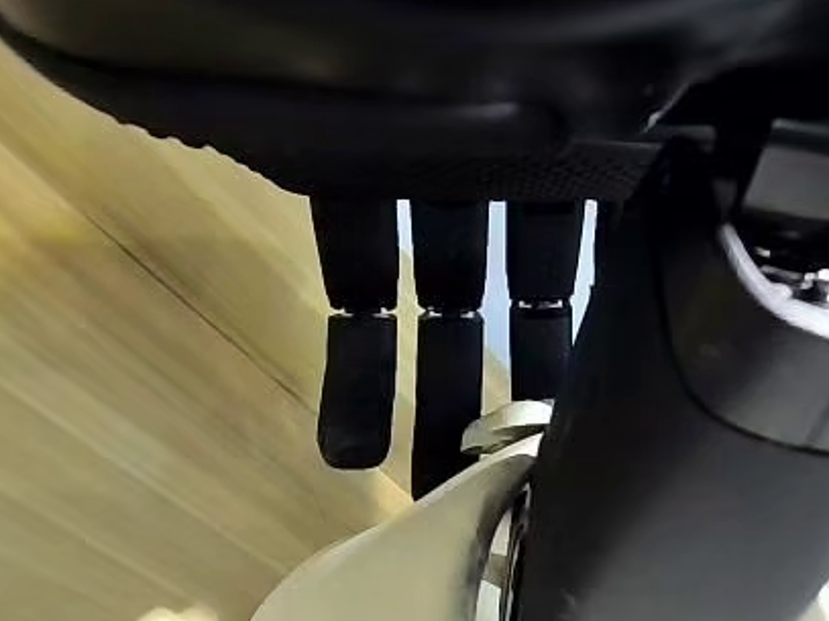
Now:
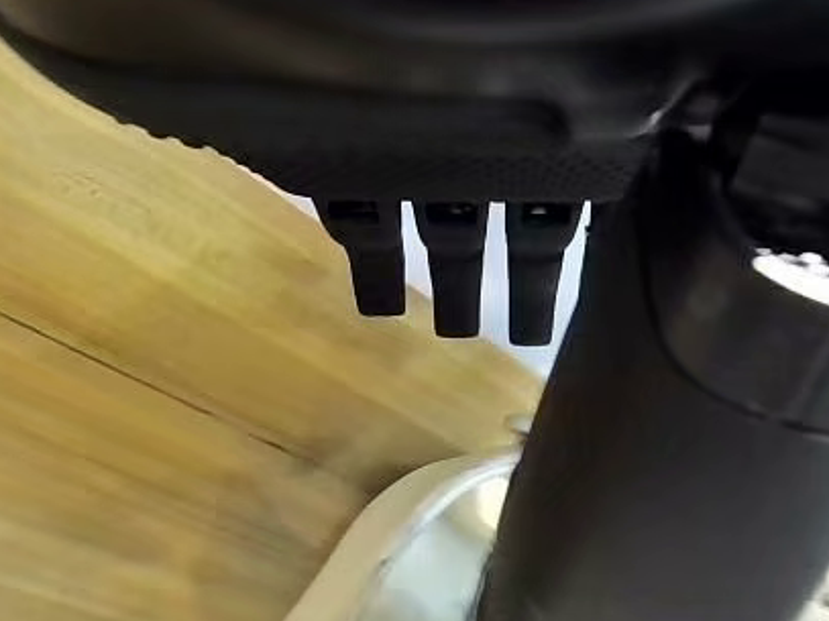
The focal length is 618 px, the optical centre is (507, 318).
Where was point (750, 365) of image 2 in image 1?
on the gripper
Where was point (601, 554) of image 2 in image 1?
on the gripper
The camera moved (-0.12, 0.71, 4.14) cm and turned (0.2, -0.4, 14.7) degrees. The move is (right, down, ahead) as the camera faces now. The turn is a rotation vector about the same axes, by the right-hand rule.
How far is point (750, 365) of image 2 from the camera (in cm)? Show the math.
Match in image 1: it moves with the camera, so can't triangulate
Depth ≈ 4.9 cm
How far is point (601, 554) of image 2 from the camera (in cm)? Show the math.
Match in image 1: it moves with the camera, so can't triangulate
Depth ≈ 6.2 cm
